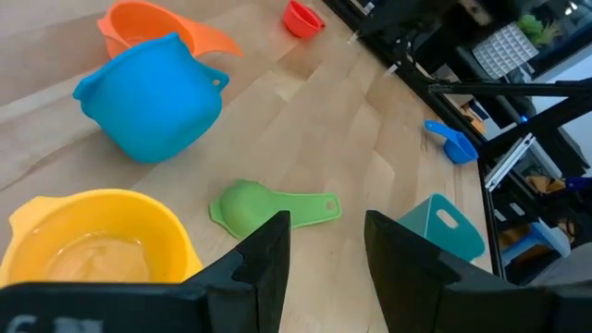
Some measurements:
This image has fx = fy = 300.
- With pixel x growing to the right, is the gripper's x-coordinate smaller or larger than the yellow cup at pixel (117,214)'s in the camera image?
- larger
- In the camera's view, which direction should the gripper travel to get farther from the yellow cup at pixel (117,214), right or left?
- right
